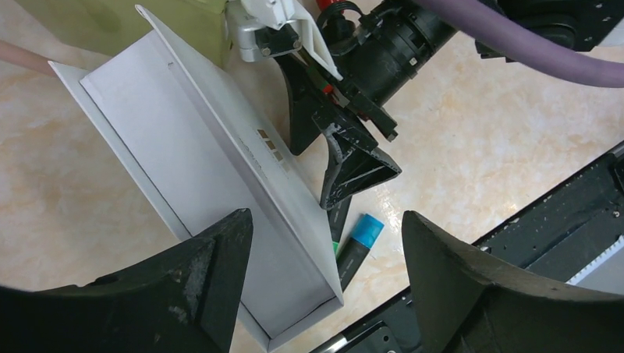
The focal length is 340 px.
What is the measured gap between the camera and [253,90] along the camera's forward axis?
0.366 metres

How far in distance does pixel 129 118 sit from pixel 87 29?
0.193 meters

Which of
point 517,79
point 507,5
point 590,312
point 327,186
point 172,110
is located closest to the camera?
point 590,312

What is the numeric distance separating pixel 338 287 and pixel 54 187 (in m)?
0.296

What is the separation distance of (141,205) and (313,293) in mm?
245

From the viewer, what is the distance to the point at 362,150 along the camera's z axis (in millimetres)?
245

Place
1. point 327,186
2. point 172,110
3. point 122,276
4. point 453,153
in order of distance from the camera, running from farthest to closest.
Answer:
point 453,153 → point 327,186 → point 172,110 → point 122,276

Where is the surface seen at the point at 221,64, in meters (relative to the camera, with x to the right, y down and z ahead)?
(-0.081, -0.101, 0.307)

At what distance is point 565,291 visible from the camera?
0.062 m

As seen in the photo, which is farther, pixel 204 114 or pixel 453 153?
pixel 453 153

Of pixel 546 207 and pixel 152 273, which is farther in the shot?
pixel 546 207

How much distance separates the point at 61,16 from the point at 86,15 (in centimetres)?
2.8

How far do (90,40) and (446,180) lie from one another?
40.3 centimetres

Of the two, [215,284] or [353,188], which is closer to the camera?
[215,284]

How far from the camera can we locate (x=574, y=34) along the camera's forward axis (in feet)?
0.633

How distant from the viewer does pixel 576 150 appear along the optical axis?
47.0 cm

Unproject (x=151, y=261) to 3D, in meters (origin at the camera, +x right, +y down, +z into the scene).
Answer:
(-0.043, 0.023, 0.091)

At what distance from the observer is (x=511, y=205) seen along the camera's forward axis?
439 mm

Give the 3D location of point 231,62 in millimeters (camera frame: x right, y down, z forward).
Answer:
(-86, -121, 361)

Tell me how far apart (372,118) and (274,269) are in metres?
0.150

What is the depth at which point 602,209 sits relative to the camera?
47.1 centimetres

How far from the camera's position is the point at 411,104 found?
1.345ft

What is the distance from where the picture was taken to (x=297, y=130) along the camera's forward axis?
34.1 cm
